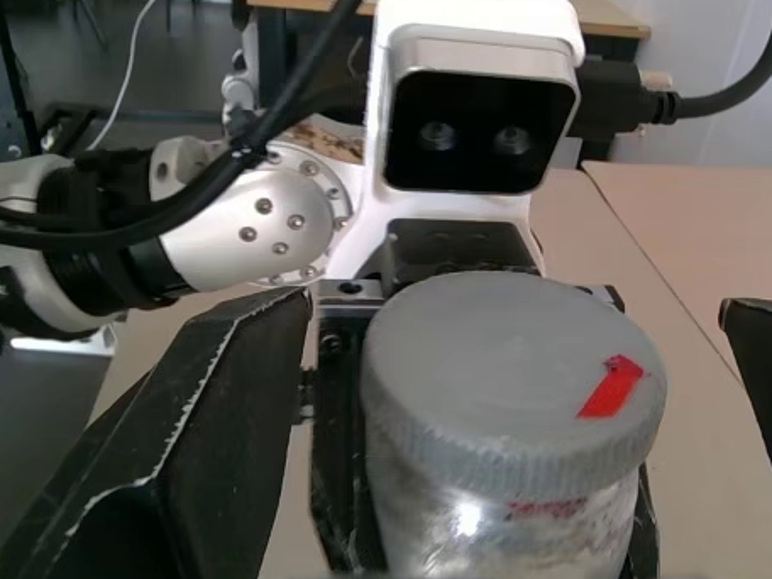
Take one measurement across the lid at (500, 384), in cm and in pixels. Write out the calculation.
Actual size ≈ 4.1 cm
Edges: (365, 348), (658, 426)
Size in pixels = √((658 - 365)² + (426 - 348)²) = 303 px
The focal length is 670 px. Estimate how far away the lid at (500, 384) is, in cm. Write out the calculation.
Distance from the camera = focal length · actual size / size in pixels = 670 · 4.1 / 303 = 9.1 cm
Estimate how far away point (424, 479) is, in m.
0.083
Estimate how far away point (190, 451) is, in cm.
6.2
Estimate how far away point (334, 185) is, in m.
0.237
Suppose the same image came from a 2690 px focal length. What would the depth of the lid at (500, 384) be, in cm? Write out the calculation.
Distance from the camera = focal length · actual size / size in pixels = 2690 · 4.1 / 303 = 36.4 cm
